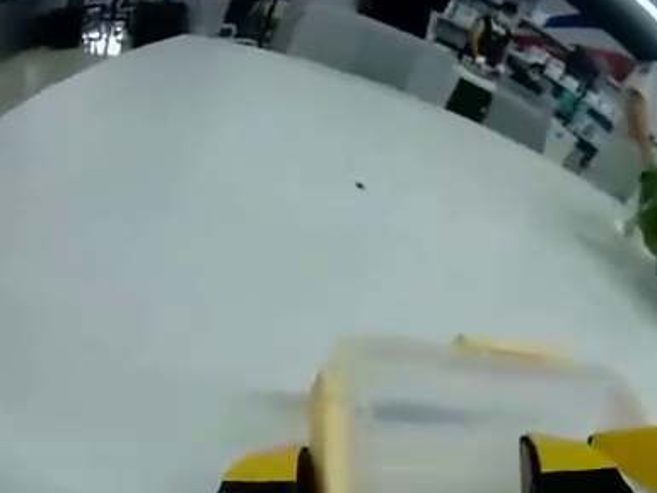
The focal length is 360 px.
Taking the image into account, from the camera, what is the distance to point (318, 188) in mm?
351

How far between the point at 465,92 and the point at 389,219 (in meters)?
2.541

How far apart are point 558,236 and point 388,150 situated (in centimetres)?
28.7

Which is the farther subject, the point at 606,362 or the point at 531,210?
the point at 531,210

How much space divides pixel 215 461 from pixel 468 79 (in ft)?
9.326

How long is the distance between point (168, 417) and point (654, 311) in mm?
636

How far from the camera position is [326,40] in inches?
32.67

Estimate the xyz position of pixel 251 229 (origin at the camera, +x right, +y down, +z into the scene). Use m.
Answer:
(-0.060, -0.014, 0.276)

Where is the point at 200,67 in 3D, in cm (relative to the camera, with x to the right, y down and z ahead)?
(-25.6, -32.9, 58.8)

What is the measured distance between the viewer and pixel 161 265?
22.3 centimetres

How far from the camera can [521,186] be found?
58.9 centimetres

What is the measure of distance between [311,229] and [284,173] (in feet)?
0.291

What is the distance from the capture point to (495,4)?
3.728 meters

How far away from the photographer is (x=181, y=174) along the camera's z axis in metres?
0.307

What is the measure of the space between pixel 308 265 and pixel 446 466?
16.3 centimetres

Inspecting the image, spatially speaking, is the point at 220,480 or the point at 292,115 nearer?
the point at 220,480

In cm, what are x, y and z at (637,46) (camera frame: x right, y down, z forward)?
(414.9, -315.4, 320.3)

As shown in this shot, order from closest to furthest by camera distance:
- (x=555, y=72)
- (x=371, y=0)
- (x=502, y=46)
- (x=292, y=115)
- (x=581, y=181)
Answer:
(x=292, y=115)
(x=581, y=181)
(x=371, y=0)
(x=502, y=46)
(x=555, y=72)

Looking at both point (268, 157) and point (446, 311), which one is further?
point (268, 157)

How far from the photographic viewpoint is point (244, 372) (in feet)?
0.601

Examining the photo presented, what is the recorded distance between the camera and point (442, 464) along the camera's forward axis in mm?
156

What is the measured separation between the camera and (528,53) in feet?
12.958

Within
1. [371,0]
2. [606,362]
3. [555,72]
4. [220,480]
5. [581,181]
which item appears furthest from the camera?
[555,72]
